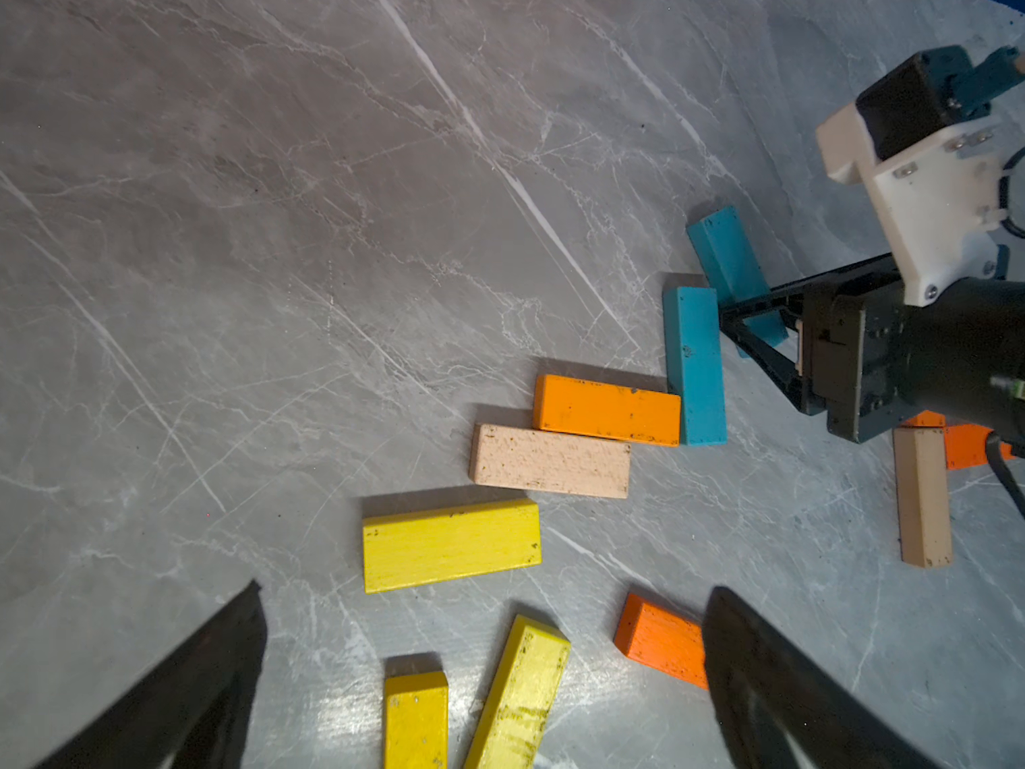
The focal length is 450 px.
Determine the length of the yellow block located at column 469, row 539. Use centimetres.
My estimate is 9 cm.
